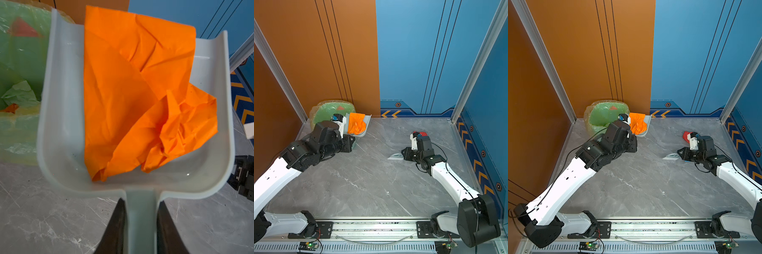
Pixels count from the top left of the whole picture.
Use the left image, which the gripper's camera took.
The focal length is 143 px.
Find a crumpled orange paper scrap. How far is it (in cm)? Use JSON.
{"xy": [136, 99], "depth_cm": 9.9}
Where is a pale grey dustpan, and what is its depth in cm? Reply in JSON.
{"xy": [61, 132], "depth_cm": 10.3}
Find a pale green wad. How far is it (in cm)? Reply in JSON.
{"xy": [19, 93], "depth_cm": 37.7}
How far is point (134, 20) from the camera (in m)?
0.100
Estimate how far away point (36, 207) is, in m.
0.343
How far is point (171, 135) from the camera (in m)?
0.091
